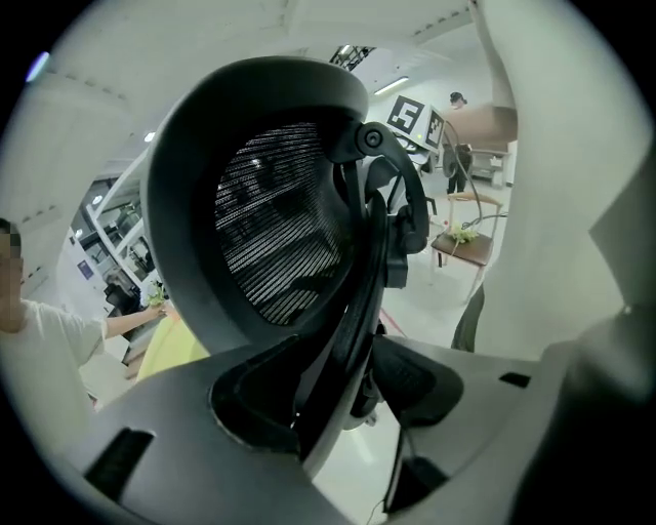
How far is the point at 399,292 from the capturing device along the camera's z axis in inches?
52.36
